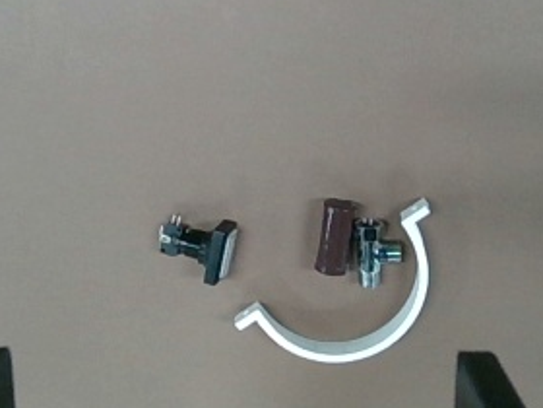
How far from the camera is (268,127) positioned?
64.7 cm

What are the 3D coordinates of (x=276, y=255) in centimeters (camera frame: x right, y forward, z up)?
(0.4, 68.1, -4.4)

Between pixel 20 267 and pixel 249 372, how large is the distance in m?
0.231

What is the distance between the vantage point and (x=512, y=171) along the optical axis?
2.112ft

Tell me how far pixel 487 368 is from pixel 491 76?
1.686ft

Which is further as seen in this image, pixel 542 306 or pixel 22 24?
pixel 542 306

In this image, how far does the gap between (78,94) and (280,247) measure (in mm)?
222

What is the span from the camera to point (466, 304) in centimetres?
68.2

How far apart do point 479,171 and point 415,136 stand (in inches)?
2.49

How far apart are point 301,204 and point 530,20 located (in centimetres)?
24.9

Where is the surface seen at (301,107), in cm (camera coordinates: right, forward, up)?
(2.6, 64.0, 8.3)

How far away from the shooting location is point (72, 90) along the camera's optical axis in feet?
2.129

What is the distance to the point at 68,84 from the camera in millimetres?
648

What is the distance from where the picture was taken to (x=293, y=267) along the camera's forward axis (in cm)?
68.3

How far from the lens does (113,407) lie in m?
0.736

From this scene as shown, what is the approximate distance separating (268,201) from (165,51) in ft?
0.517

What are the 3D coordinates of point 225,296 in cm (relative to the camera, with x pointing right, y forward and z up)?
(-4.1, 69.5, -8.1)

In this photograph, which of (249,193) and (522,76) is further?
(249,193)

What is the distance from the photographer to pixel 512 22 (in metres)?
0.607

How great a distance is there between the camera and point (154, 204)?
67.5 cm
